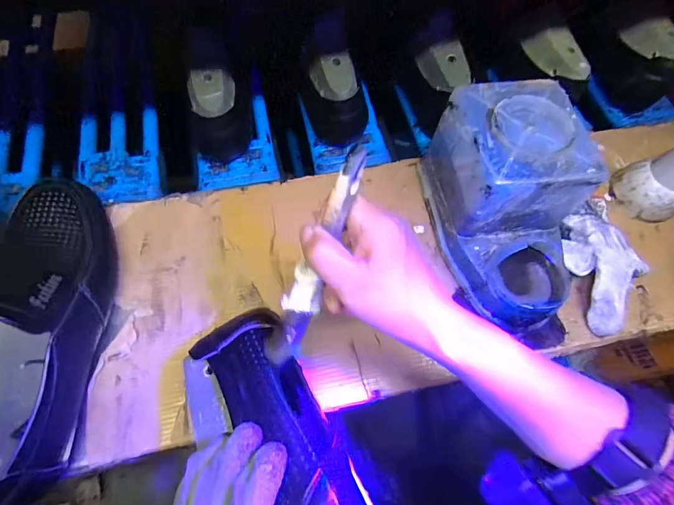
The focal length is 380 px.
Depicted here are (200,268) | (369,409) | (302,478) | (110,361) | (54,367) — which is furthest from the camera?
(369,409)

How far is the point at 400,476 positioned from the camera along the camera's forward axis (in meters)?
0.53

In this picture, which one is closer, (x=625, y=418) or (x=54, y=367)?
(x=625, y=418)

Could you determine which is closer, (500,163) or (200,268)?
(500,163)

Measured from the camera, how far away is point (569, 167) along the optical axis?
299 millimetres

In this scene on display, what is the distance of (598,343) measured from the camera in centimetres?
37.3

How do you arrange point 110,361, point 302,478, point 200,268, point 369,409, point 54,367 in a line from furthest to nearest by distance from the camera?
point 369,409, point 200,268, point 110,361, point 54,367, point 302,478

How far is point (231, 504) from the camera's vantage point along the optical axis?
0.20m

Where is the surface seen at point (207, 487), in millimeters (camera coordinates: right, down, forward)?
(-75, 136, 216)

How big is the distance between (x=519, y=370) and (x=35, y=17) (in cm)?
77.0

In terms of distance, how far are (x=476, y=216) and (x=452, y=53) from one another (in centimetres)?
22.3

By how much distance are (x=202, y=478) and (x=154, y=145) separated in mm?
388

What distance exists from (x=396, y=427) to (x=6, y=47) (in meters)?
0.78

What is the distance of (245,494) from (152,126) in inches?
17.17

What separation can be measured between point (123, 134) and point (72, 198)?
0.17m

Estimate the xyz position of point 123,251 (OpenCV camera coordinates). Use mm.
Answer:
(-212, -1, 366)

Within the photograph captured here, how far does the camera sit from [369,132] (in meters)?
0.48

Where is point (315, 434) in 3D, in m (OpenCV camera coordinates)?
(-0.014, 0.113, 0.234)

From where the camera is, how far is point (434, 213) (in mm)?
396

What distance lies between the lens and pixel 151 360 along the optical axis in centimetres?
32.7

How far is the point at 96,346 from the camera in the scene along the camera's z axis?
31.9 centimetres

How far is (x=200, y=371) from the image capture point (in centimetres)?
27.9

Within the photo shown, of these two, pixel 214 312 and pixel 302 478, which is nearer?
pixel 302 478
